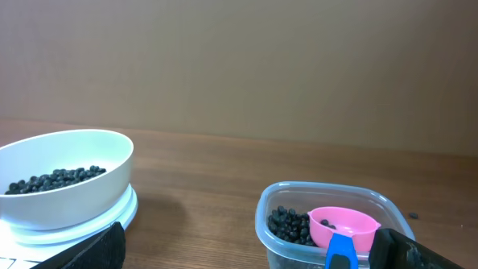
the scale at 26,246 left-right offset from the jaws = Left 250 millimeters.
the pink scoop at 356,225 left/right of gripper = Right.
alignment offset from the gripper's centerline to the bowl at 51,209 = Left 205 millimeters, down 98 millimeters.
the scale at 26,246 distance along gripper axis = 140 millimeters.
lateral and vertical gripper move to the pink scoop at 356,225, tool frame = Right 125 millimeters, down 149 millimeters.
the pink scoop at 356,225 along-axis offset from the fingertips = 176 millimeters.
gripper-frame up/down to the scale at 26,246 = Down 150 millimeters.
